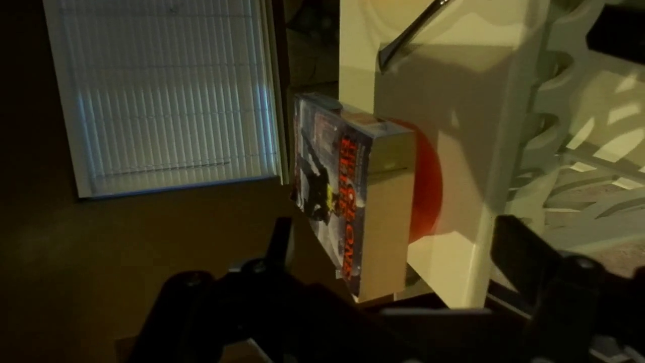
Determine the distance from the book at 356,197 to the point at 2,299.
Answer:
2.75m
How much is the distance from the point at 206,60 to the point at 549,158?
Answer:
2.33m
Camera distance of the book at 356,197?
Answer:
0.22m
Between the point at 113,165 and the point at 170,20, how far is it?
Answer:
0.92m
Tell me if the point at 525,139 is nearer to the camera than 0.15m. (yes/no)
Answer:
no
